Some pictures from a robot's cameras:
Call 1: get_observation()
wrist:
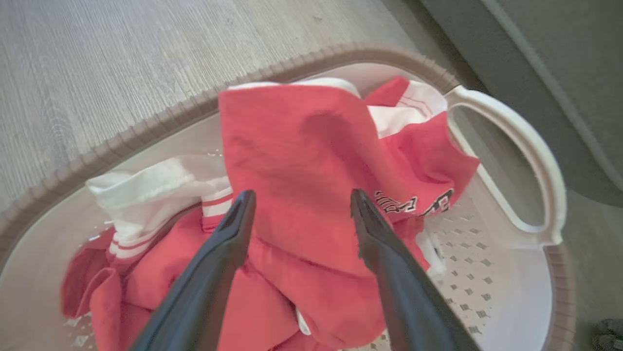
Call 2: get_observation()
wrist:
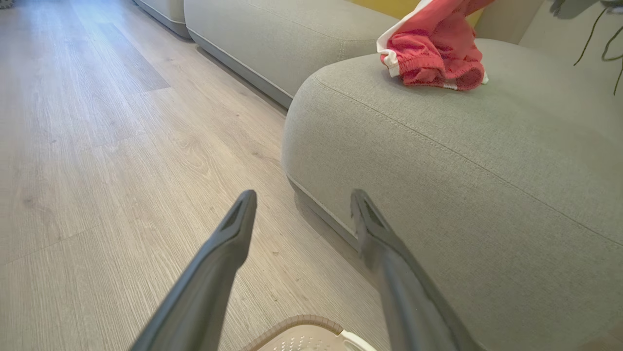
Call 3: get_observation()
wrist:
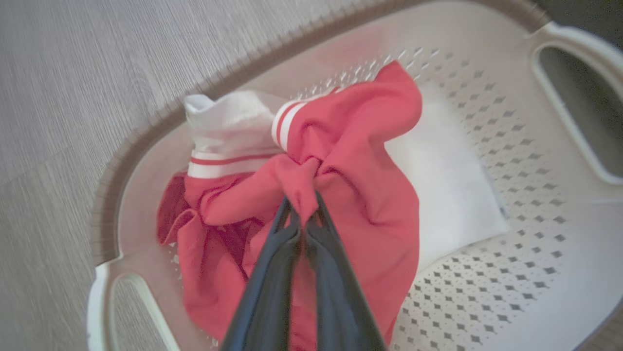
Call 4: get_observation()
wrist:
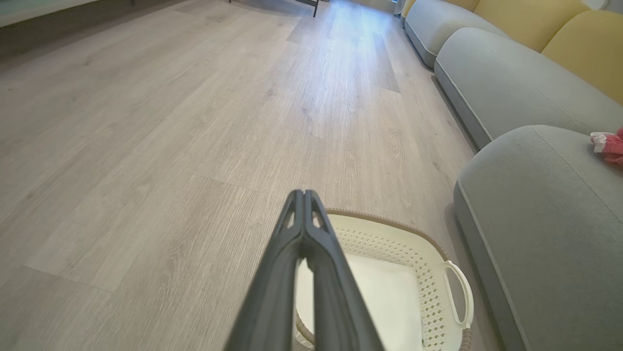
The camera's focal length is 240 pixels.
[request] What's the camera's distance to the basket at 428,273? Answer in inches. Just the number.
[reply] 18.5
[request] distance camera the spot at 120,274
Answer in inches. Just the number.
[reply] 17.6
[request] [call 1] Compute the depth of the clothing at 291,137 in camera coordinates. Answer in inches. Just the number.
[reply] 4.1
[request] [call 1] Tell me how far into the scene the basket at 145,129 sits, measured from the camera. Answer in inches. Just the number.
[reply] 4.6
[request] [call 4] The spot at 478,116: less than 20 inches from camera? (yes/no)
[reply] No
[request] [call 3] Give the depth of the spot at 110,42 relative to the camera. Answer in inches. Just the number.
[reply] 12.0
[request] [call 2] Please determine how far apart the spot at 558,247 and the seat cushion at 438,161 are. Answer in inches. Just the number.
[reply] 6.1
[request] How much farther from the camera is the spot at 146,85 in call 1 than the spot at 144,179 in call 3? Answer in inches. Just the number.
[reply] 5.7
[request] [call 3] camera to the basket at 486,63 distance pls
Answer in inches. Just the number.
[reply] 6.6
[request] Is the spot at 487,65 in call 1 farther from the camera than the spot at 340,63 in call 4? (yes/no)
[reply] No
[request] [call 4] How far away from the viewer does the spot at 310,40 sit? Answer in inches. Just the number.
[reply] 64.9
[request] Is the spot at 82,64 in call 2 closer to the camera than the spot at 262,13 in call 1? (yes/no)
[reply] No
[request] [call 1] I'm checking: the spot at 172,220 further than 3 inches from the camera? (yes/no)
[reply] Yes
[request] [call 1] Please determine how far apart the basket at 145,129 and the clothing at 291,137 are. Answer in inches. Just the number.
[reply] 2.9
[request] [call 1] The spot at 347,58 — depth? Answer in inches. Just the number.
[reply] 6.0
